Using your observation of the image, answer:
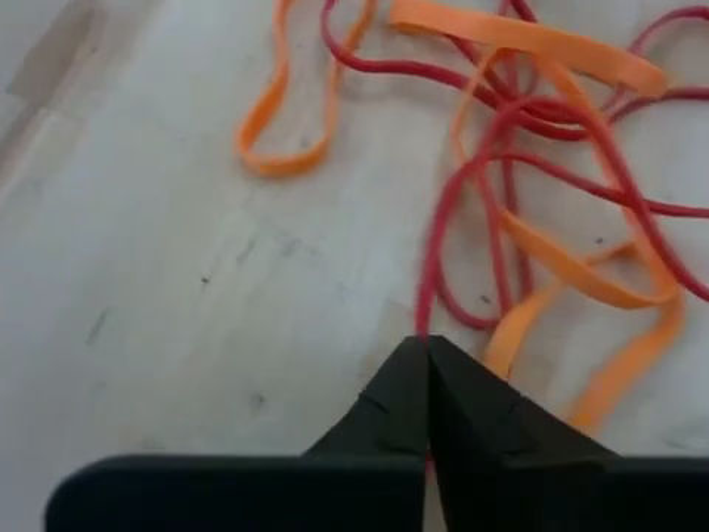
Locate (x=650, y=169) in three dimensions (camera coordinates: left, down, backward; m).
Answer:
(-0.084, -0.027, -0.130)

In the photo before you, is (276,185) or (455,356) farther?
(276,185)

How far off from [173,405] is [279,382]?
0.024 meters

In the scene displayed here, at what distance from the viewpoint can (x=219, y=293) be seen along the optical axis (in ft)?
0.381

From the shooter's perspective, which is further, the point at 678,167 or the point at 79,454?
the point at 678,167

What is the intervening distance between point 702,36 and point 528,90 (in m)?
0.067

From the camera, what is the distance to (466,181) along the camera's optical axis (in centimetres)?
12.6

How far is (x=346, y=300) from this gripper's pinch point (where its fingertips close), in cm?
2.3

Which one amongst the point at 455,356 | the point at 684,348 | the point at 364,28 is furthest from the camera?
the point at 364,28

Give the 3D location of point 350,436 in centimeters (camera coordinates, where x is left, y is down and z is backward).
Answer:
(0.0, 2.2, -6.2)

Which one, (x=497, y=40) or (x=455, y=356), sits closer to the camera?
(x=455, y=356)

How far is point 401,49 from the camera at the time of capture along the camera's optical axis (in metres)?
0.138

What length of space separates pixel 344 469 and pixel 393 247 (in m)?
0.089

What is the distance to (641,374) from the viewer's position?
11.3cm

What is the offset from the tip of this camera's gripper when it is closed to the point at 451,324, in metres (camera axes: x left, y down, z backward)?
(-0.007, -0.006, -0.007)

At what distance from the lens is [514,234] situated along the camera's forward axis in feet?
0.388

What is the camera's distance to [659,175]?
130 mm

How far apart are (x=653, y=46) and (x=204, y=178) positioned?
140mm

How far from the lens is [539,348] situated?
0.377 ft

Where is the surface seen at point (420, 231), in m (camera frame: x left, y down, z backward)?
(-0.017, -0.009, -0.122)

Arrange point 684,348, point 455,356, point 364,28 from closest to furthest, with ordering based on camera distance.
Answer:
point 455,356, point 684,348, point 364,28

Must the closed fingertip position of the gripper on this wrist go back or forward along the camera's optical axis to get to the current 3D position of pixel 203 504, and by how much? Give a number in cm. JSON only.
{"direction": "back", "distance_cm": 7.3}

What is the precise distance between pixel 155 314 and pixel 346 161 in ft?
0.198

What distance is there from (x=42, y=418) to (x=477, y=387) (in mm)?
94

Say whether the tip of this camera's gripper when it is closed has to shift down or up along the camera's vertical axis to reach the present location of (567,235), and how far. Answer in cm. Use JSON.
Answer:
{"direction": "up", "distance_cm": 2.8}

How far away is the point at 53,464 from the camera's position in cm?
10.5

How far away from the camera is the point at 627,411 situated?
11.1cm
